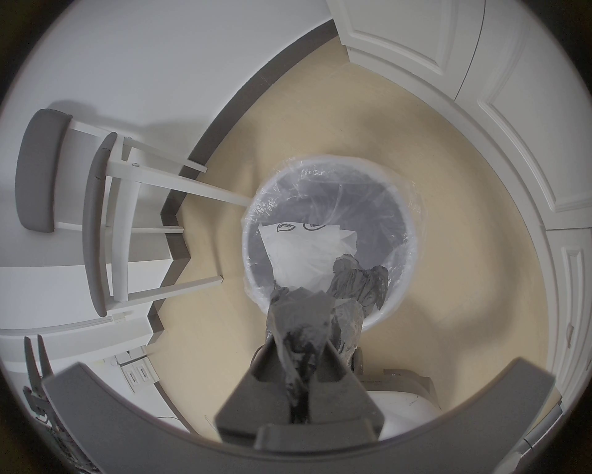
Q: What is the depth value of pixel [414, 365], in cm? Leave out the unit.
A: 31.3
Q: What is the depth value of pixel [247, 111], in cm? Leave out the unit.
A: 56.0
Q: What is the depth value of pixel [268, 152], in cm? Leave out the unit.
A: 51.1
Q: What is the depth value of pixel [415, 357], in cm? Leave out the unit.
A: 31.7
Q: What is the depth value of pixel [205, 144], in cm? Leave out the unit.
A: 57.6
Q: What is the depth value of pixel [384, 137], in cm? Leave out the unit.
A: 36.0
